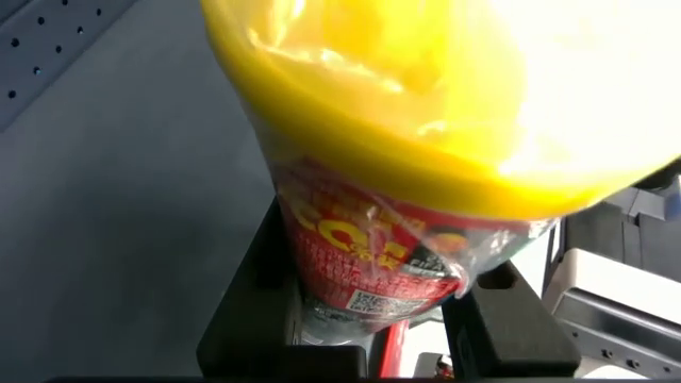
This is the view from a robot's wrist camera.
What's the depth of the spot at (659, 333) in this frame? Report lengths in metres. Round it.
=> 0.36 metres
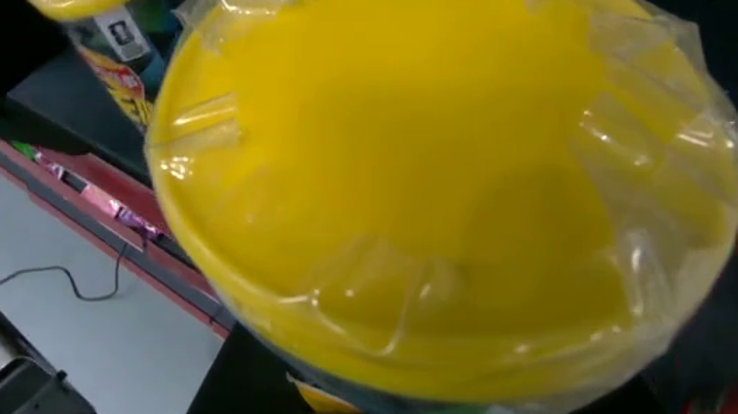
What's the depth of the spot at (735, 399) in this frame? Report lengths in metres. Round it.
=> 0.24 metres
